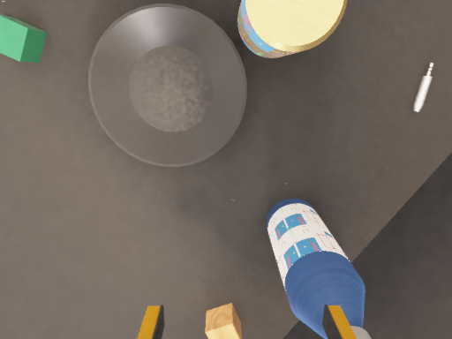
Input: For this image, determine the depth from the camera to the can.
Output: 219 mm
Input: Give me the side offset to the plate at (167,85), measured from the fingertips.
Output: left by 71 mm
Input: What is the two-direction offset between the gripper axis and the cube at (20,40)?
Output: left by 203 mm, up by 142 mm
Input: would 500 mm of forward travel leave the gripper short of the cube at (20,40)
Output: no
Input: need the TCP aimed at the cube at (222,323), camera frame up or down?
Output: down
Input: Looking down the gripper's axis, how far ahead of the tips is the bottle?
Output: 99 mm
